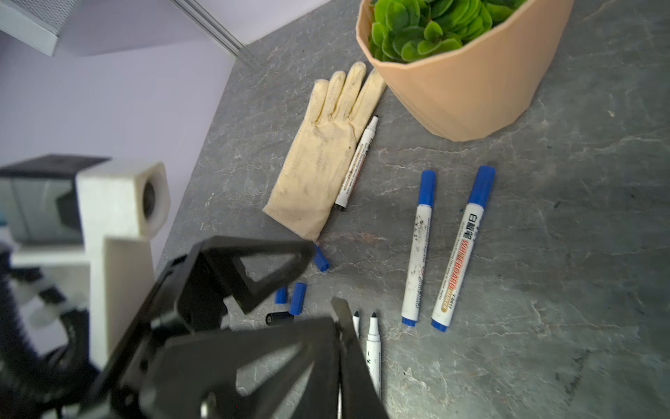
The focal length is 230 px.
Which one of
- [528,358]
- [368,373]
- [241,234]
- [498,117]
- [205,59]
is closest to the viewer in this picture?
[368,373]

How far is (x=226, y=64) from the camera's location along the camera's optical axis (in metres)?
0.694

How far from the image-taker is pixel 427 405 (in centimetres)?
19.1

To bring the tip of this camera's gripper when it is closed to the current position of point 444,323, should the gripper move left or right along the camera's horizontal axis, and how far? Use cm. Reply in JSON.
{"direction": "right", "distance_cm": 8.6}

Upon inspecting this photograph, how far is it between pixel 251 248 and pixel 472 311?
18.3 cm

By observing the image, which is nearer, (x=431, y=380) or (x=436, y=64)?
(x=436, y=64)

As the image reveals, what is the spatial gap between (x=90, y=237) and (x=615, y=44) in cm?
35.9

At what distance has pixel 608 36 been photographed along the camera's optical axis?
0.628 ft

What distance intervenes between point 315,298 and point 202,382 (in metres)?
0.191

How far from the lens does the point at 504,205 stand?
0.200 metres

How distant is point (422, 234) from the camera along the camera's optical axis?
22.1 centimetres

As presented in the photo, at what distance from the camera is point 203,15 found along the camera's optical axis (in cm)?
63.7

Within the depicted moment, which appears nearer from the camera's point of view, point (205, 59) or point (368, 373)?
point (368, 373)

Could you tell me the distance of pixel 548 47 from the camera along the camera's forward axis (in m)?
0.150

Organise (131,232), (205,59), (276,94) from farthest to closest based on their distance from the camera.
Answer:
(205,59)
(276,94)
(131,232)

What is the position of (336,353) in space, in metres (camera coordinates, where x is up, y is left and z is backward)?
(-0.045, 0.001, -0.075)

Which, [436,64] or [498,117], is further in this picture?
[498,117]

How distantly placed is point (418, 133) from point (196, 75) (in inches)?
25.94

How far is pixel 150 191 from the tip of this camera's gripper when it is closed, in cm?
10.6

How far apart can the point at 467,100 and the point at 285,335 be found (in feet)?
0.583

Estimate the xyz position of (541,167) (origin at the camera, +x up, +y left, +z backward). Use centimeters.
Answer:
(2.6, -16.6, -19.3)

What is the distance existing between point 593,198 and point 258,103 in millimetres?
542

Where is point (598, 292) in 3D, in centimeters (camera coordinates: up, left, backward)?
(-5.7, -17.2, -15.5)

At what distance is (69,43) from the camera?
0.479 m

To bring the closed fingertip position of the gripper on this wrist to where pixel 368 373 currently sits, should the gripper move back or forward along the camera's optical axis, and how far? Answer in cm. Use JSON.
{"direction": "back", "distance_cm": 2.6}

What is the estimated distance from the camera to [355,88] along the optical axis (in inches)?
13.06

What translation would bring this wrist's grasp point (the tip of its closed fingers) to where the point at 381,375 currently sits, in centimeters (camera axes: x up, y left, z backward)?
(-9.8, -3.9, -12.0)
